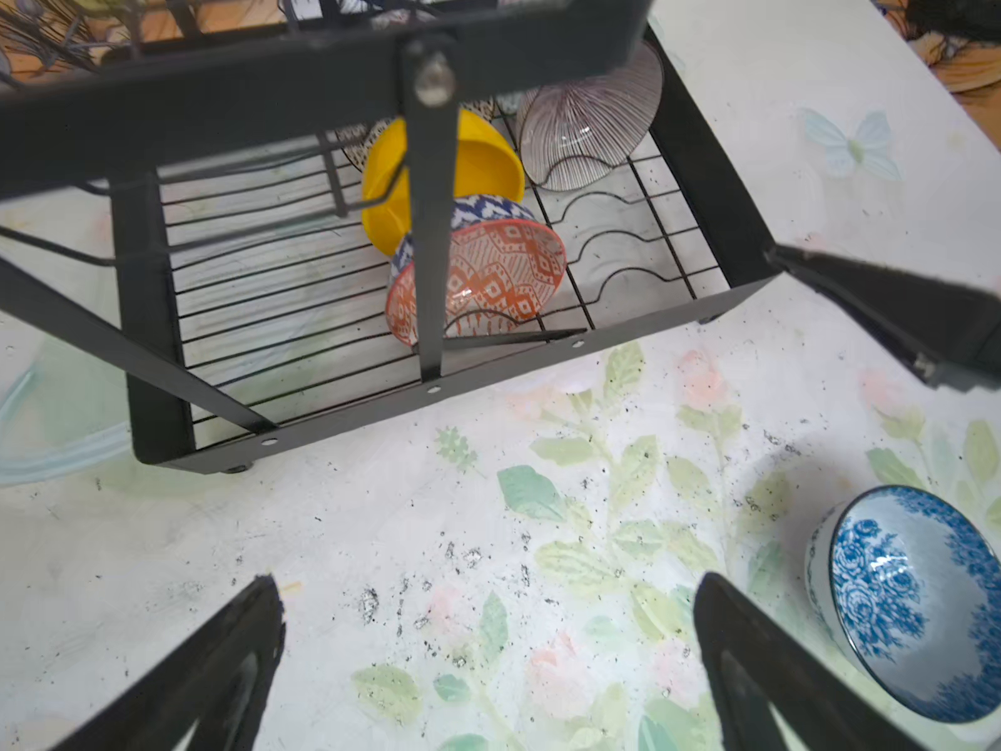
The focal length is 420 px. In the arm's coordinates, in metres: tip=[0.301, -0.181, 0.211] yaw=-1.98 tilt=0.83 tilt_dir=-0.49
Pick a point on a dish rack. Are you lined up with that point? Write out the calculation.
Dish rack: pixel (261, 358)
Where the gripper would land, going straight down: (460, 556)
Gap right in the picture ≈ -0.144 m
Gap up in the picture ≈ 0.124 m
Picture right, in the arm's axes = (cos(yaw), sin(yaw)) = (cos(-1.98), sin(-1.98)) = (-0.398, -0.917)
Picture up, in the arm's axes = (-sin(yaw), cos(yaw)) = (0.917, -0.398)
Move = gap right × picture right + gap up × picture up = -0.144 × (-0.398, -0.917) + 0.124 × (0.917, -0.398) = (0.171, 0.083) m
New position = tip + move = (0.301, -0.181) + (0.171, 0.083) = (0.472, -0.098) m
Distance to move = √(0.171² + 0.083²) = 0.190 m
Lined up (within 0.02 m)? 0.190 ≥ 0.02, so no
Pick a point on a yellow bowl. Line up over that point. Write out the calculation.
Yellow bowl: pixel (490, 173)
Where the gripper would land, going straight down: (460, 556)
Gap right in the picture ≈ 0.014 m
Gap up in the picture ≈ 0.224 m
Picture right, in the arm's axes = (cos(yaw), sin(yaw)) = (cos(-1.98), sin(-1.98)) = (-0.398, -0.917)
Picture up, in the arm's axes = (-sin(yaw), cos(yaw)) = (0.917, -0.398)
Move = gap right × picture right + gap up × picture up = 0.014 × (-0.398, -0.917) + 0.224 × (0.917, -0.398) = (0.200, -0.102) m
New position = tip + move = (0.301, -0.181) + (0.200, -0.102) = (0.501, -0.283) m
Distance to move = √(0.200² + (-0.102)²) = 0.225 m
Lined up before moving (within 0.02 m)? 0.225 ≥ 0.02, so no
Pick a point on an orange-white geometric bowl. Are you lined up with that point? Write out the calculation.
Orange-white geometric bowl: pixel (507, 254)
Where the gripper would land, going straight down: (460, 556)
Gap right in the picture ≈ 0.027 m
Gap up in the picture ≈ 0.179 m
Picture right, in the arm's axes = (cos(yaw), sin(yaw)) = (cos(-1.98), sin(-1.98)) = (-0.398, -0.917)
Picture up, in the arm's axes = (-sin(yaw), cos(yaw)) = (0.917, -0.398)
Move = gap right × picture right + gap up × picture up = 0.027 × (-0.398, -0.917) + 0.179 × (0.917, -0.398) = (0.153, -0.096) m
New position = tip + move = (0.301, -0.181) + (0.153, -0.096) = (0.454, -0.277) m
Distance to move = √(0.153² + (-0.096)²) = 0.181 m
Lined up (within 0.02 m)? 0.181 ≥ 0.02, so no
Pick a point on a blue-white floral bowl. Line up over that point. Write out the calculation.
Blue-white floral bowl: pixel (912, 598)
Where the gripper would land, going straight down: (460, 556)
Gap right in the picture ≈ 0.306 m
Gap up in the picture ≈ -0.027 m
Picture right, in the arm's axes = (cos(yaw), sin(yaw)) = (cos(-1.98), sin(-1.98)) = (-0.398, -0.917)
Picture up, in the arm's axes = (-sin(yaw), cos(yaw)) = (0.917, -0.398)
Move = gap right × picture right + gap up × picture up = 0.306 × (-0.398, -0.917) + (-0.027) × (0.917, -0.398) = (-0.147, -0.270) m
New position = tip + move = (0.301, -0.181) + (-0.147, -0.270) = (0.154, -0.451) m
Distance to move = √((-0.147)² + (-0.270)²) = 0.307 m
Lined up before moving (within 0.02 m)? 0.307 ≥ 0.02, so no
